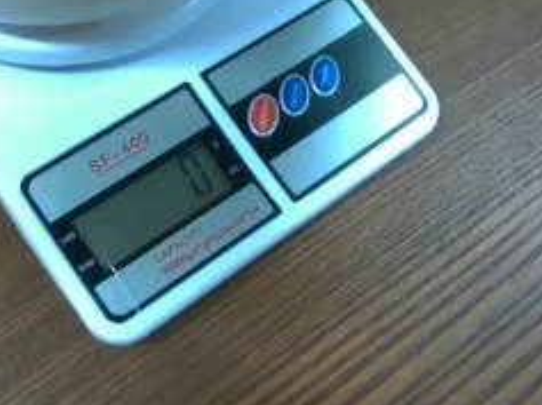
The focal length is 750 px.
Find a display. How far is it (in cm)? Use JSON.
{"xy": [184, 184], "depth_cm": 24.6}
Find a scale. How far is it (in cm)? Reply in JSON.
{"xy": [250, 97], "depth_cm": 25.9}
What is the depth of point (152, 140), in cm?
24.7
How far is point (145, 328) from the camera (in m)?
0.231
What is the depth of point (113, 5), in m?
0.213
